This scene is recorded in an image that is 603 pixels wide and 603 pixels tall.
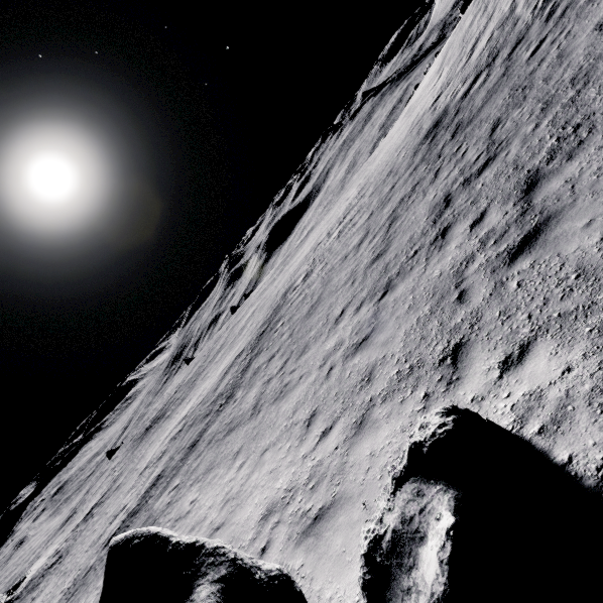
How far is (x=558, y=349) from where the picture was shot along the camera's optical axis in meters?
3.86

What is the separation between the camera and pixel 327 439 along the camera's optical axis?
6.81m

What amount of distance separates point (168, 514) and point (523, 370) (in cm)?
1319

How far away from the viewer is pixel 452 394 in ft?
15.7

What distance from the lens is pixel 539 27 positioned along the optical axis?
10524mm

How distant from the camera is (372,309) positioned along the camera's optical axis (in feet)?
29.8

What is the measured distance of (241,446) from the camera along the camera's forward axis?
10904mm

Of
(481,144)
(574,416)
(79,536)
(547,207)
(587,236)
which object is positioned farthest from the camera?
(79,536)

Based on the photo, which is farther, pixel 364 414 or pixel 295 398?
pixel 295 398

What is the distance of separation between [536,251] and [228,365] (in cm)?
2072

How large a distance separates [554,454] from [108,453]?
230 ft

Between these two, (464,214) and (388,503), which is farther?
(464,214)

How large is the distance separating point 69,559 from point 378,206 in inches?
1288

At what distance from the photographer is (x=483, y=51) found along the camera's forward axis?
14512 millimetres

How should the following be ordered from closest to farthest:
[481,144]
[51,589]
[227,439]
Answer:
[481,144], [227,439], [51,589]

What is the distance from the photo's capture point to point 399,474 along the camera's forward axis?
135 inches

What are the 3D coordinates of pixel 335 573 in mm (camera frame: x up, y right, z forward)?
(-3494, 437, 4242)

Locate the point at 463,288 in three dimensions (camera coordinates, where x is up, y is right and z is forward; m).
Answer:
(0.25, 3.14, 6.19)

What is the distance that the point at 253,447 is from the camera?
32.7 feet

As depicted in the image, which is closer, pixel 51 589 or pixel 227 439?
pixel 227 439

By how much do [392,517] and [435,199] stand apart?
924 cm

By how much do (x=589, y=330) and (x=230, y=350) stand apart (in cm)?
2503

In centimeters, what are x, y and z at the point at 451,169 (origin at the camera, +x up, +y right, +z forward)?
(426, 484, 1022)
